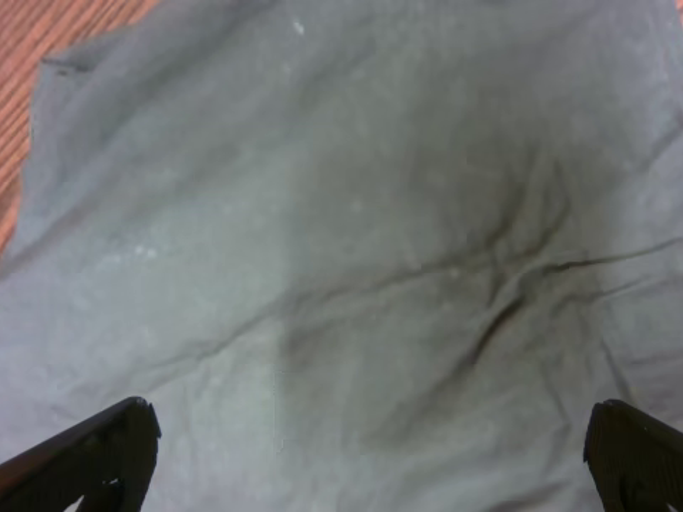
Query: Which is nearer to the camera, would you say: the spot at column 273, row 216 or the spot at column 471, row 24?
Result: spot at column 471, row 24
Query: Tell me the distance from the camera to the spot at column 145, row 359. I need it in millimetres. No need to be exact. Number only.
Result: 218
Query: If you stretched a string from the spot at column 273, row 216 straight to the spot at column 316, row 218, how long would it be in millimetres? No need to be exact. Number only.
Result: 18
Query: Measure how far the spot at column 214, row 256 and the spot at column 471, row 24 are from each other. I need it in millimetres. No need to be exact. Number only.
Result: 135
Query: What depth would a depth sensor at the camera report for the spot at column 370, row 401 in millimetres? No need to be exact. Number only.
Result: 195
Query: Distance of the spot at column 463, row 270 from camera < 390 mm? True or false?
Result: True.
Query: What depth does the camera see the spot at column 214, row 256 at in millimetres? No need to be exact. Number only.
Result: 200
